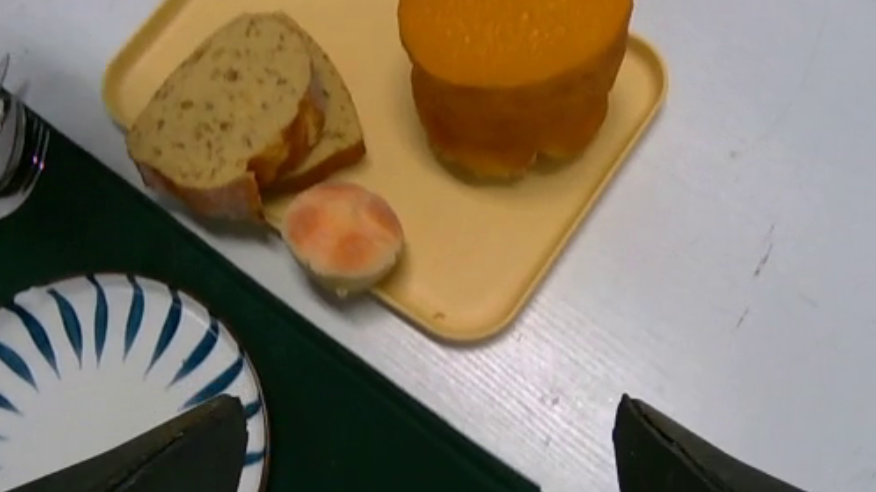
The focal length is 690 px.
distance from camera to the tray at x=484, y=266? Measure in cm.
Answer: Roughly 39.0 cm.
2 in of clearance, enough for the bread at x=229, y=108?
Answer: No.
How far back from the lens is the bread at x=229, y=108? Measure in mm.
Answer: Roughly 376 mm.
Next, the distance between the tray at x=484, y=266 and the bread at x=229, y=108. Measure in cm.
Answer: Roughly 16.5 cm.
